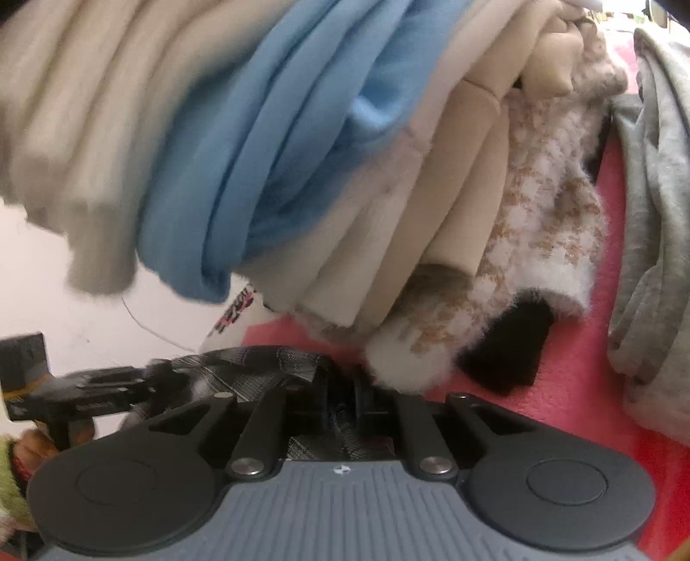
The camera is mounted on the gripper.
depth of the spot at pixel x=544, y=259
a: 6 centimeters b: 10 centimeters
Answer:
b
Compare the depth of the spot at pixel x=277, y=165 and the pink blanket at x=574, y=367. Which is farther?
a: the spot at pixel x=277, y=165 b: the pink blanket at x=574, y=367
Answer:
b
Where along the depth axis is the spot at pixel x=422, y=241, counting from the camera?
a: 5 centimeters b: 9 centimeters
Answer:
b
